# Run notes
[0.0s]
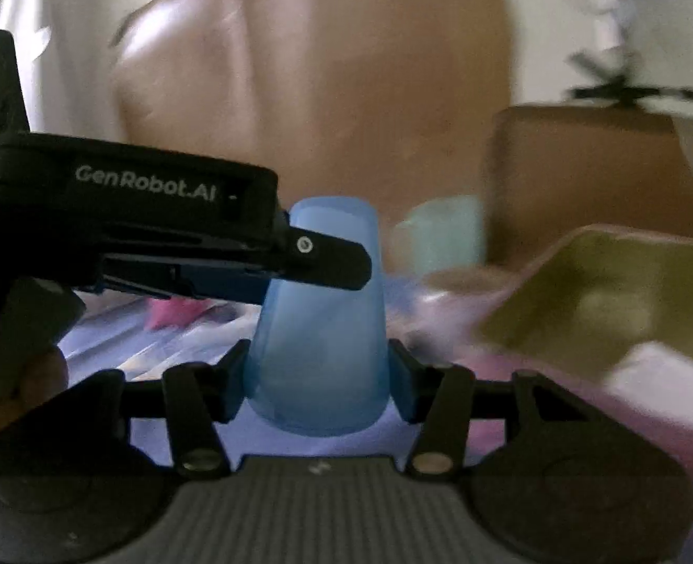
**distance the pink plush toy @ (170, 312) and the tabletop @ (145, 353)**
around 71 mm

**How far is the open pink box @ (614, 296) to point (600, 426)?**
around 384 mm

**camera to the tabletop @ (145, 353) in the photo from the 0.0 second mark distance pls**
around 337 mm

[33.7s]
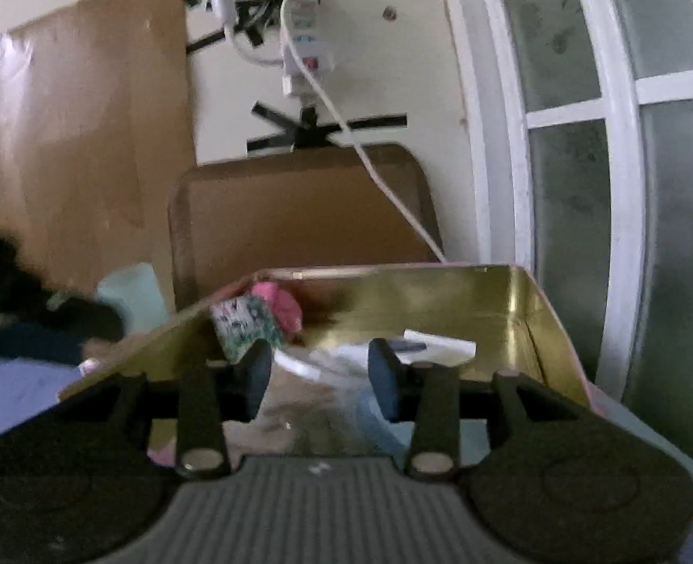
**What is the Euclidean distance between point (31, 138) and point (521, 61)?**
around 750 mm

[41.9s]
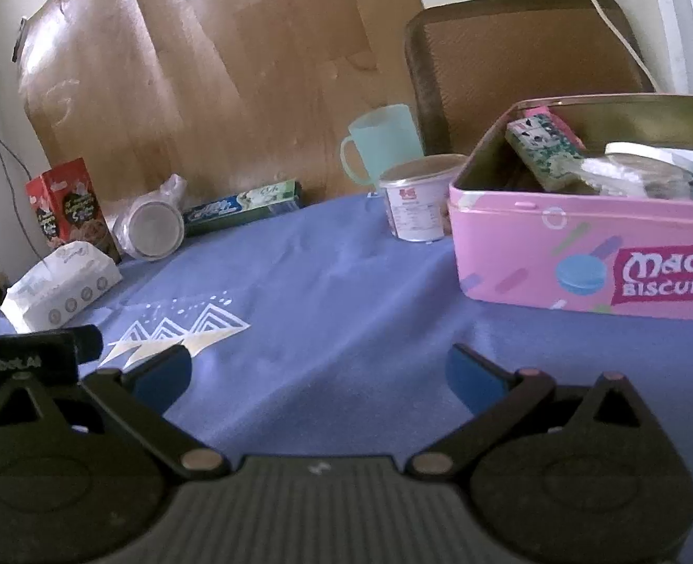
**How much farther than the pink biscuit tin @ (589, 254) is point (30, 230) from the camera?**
around 510 mm

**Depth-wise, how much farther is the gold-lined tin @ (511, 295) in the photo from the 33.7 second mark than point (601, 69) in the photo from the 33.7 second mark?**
around 113 mm

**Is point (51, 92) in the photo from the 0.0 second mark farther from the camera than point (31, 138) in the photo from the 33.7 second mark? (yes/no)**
yes

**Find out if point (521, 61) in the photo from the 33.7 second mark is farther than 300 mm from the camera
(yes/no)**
yes

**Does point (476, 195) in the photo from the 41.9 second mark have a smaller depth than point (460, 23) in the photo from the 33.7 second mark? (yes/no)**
yes

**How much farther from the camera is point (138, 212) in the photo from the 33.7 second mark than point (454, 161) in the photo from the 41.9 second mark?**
174 mm

